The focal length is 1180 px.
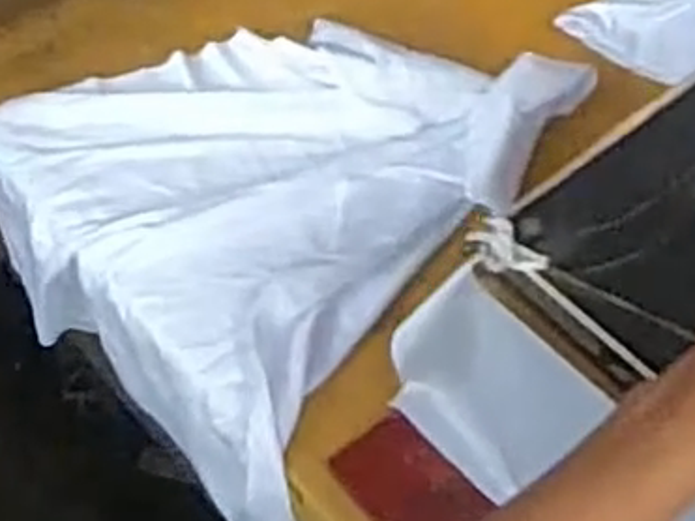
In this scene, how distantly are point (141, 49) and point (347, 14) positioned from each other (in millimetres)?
203

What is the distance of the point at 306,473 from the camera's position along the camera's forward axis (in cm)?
87.1

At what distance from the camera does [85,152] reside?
1.03 meters

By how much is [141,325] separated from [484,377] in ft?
0.91

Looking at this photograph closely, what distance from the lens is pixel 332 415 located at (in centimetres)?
88.7

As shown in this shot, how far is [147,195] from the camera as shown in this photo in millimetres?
1007

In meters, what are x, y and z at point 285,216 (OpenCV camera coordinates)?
(-0.052, -0.037, 0.988)

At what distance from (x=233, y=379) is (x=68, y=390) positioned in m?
0.91

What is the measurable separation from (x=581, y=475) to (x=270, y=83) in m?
0.68

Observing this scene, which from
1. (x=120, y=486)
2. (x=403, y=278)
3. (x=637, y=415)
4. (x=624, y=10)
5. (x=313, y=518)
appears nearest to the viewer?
(x=637, y=415)

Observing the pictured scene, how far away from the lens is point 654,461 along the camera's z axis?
45.0 cm

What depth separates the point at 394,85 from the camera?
1.05m

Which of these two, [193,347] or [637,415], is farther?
[193,347]

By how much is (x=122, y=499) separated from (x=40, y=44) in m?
0.81

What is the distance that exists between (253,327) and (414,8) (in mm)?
399

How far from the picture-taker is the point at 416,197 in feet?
3.23

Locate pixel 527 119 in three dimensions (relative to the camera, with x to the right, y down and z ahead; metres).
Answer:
(0.151, -0.120, 1.016)

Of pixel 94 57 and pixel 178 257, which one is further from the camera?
pixel 94 57

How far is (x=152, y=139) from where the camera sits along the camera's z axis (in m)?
1.04

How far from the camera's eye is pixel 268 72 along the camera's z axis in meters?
1.07

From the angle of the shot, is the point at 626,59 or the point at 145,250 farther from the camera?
the point at 626,59

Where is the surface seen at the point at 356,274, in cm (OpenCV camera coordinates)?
(0.7, 1.1, 95.4)

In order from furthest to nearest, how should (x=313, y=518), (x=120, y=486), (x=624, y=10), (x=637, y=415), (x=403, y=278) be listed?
(x=120, y=486) > (x=624, y=10) > (x=403, y=278) > (x=313, y=518) > (x=637, y=415)
